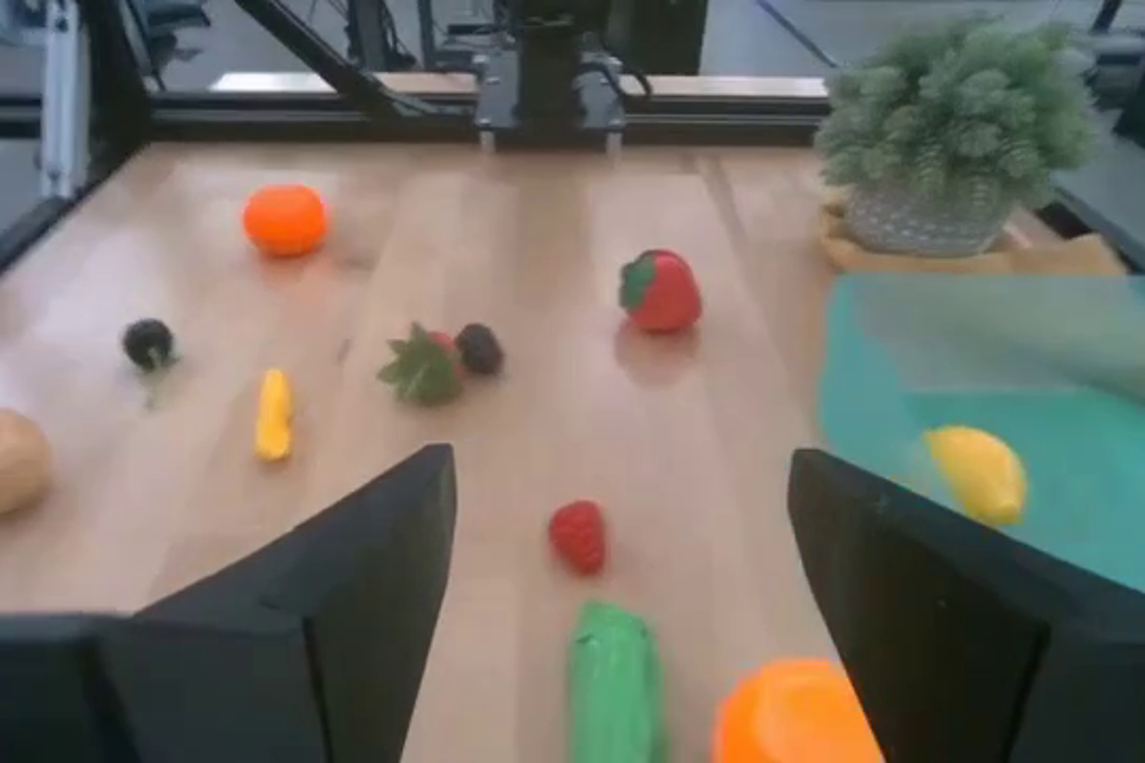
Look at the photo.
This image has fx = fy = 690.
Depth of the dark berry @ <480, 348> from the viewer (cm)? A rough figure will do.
Roughly 35 cm
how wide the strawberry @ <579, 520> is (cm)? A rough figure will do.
Roughly 2 cm
